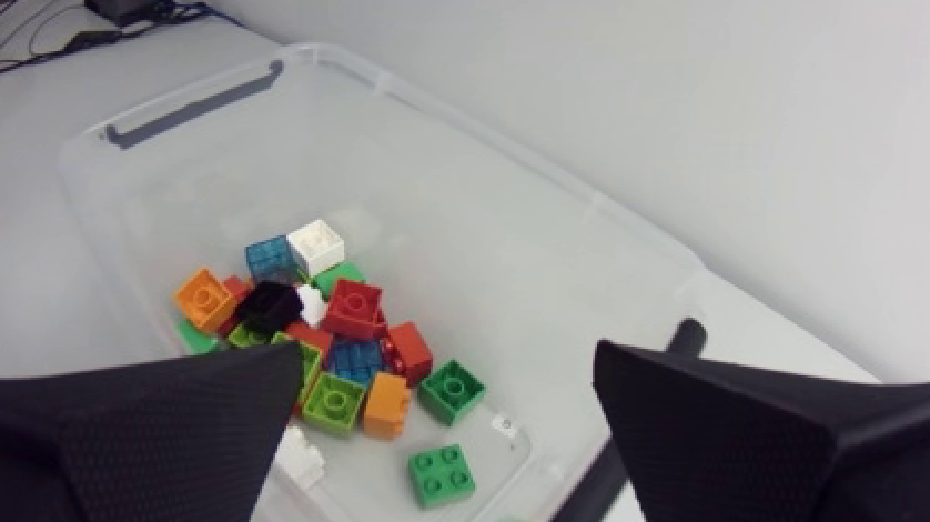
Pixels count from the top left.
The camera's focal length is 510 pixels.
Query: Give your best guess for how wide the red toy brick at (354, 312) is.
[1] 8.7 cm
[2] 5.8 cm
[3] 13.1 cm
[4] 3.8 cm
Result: 4
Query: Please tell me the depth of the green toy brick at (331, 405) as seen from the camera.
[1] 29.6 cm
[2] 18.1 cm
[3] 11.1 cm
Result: 1
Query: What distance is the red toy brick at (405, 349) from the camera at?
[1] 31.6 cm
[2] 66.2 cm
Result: 1
